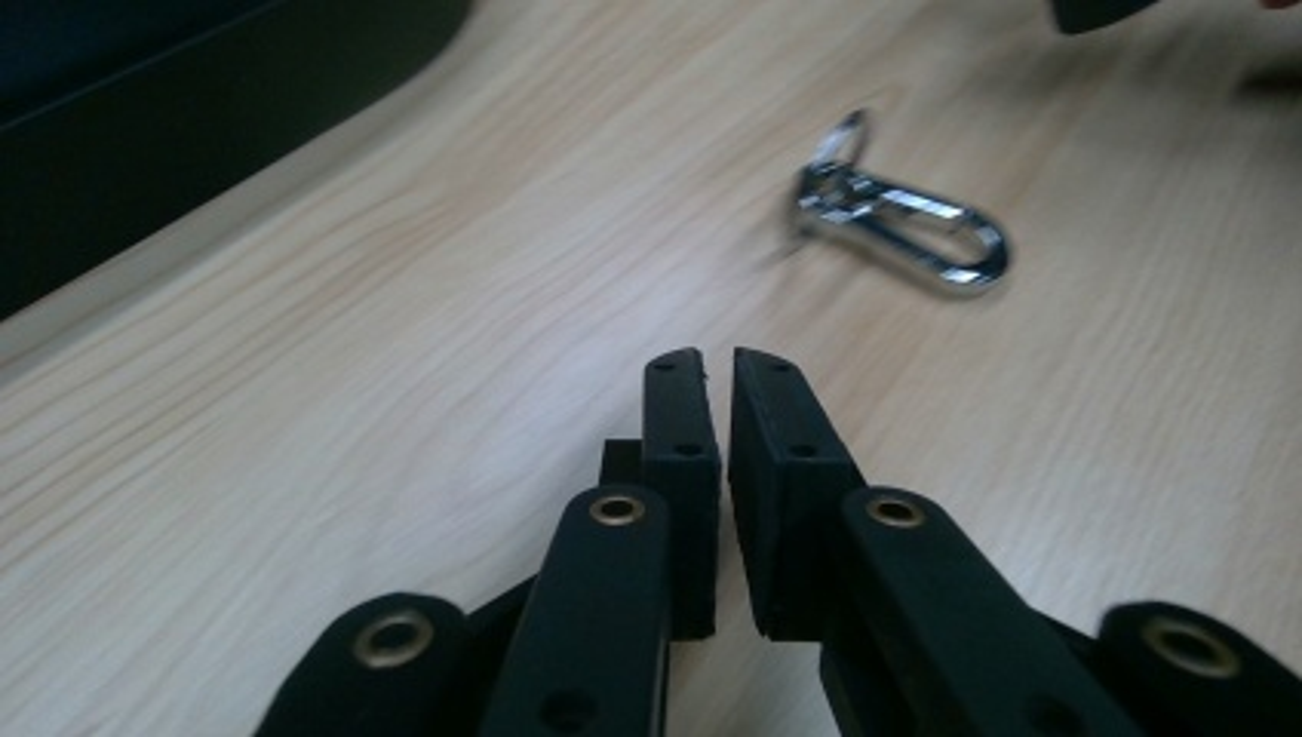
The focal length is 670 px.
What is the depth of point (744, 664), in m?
0.100
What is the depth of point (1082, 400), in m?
0.127
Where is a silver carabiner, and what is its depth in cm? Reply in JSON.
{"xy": [855, 207], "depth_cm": 14.7}
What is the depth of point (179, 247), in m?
0.137
